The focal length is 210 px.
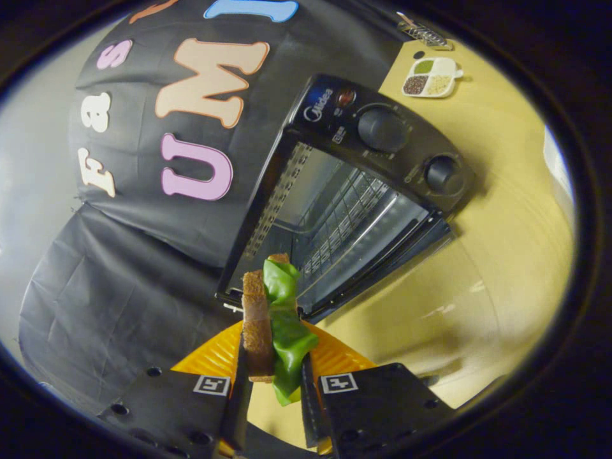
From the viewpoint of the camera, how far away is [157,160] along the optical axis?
24.47 inches

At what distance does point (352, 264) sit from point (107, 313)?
3.596 feet

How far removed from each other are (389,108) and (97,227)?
1.39 metres

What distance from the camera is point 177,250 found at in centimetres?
92.0

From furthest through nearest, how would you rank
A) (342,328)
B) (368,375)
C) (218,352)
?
(342,328)
(218,352)
(368,375)

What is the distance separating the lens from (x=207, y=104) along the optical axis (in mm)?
485

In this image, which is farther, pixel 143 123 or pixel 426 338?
pixel 143 123

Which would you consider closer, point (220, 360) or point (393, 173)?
point (220, 360)

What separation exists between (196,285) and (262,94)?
3.154 feet

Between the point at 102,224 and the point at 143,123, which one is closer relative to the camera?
the point at 143,123

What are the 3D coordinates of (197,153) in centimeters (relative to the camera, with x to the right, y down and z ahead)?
(-36.8, -31.2, 61.6)

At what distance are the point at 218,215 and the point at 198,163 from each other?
0.890 feet

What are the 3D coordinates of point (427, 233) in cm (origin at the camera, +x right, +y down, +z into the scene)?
(15.5, 0.3, 23.3)

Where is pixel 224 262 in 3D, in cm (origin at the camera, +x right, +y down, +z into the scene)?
(-42.9, 20.3, 102.8)

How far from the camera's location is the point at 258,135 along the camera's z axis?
587 mm

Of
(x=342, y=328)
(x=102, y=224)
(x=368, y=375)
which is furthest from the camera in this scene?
(x=102, y=224)

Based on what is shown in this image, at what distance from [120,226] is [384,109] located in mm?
1282

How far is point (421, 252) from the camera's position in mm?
256

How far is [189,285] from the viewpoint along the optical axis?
0.86 m

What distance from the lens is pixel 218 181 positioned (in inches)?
27.64

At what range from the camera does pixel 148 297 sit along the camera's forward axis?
28.53 inches

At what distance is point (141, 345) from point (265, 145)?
1096mm

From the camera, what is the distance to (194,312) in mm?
796
